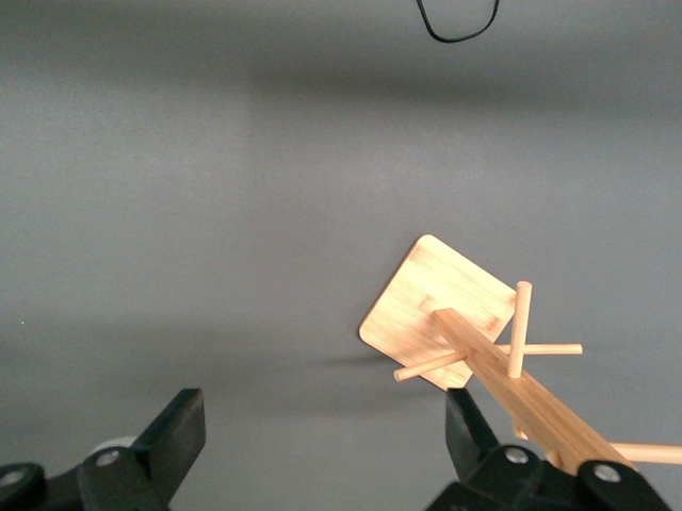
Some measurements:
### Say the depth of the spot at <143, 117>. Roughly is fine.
20 in

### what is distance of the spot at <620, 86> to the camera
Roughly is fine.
21 in

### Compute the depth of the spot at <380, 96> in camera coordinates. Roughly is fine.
20 in

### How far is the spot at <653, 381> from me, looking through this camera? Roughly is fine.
23 in

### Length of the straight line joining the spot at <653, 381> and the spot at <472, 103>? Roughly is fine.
18 in

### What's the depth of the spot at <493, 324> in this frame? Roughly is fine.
21 in

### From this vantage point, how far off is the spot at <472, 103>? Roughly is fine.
21 in

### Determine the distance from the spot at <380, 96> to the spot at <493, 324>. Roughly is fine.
13 in

